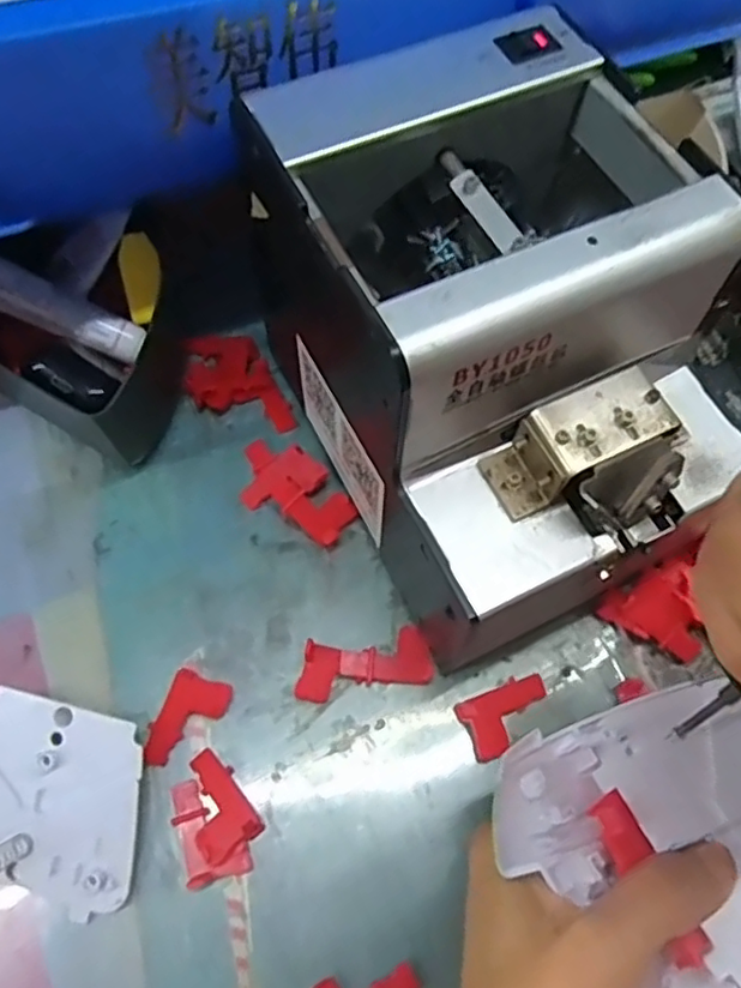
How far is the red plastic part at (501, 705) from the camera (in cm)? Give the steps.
Endpoints: (459, 722), (544, 683)
Physical span ≈ 3.7 cm
Span in the image = √((544 − 459)² + (722 − 683)²) = 94 px
Focal length ≈ 720 px
Distance from the camera = focal length × physical span / span in the image = 720 × 3.7 / 94 = 28.3 cm
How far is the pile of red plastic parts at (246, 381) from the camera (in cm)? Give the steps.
Endpoints: (183, 380), (293, 413)
Physical span ≈ 5.6 cm
Span in the image = √((293 − 183)² + (413 − 380)²) = 115 px
Distance from the camera = focal length × physical span / span in the image = 720 × 5.6 / 115 = 35.1 cm
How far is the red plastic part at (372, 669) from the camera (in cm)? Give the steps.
Endpoints: (295, 683), (434, 662)
Physical span ≈ 5.8 cm
Span in the image = √((434 − 295)² + (683 − 662)²) = 141 px
Distance from the camera = focal length × physical span / span in the image = 720 × 5.8 / 141 = 29.6 cm
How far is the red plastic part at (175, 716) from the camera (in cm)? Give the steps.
Endpoints: (196, 671), (149, 766)
Physical span ≈ 4.2 cm
Span in the image = √((196 − 149)² + (766 − 671)²) = 106 px
Distance from the camera = focal length × physical span / span in the image = 720 × 4.2 / 106 = 28.5 cm
